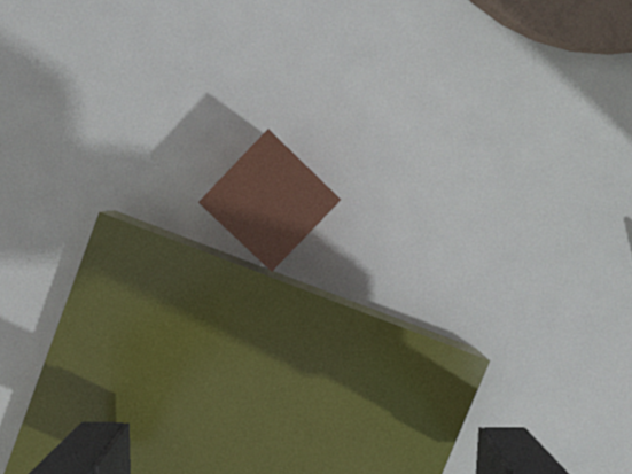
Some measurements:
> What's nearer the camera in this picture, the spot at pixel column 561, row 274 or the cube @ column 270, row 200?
The cube @ column 270, row 200.
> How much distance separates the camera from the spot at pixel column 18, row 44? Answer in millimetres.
102mm.
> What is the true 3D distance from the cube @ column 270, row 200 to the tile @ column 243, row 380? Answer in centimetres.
4.3cm.
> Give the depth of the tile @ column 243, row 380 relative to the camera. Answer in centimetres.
10.3cm.
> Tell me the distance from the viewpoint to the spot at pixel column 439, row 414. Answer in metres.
0.106m.
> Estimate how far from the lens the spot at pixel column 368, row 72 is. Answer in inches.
4.2in.
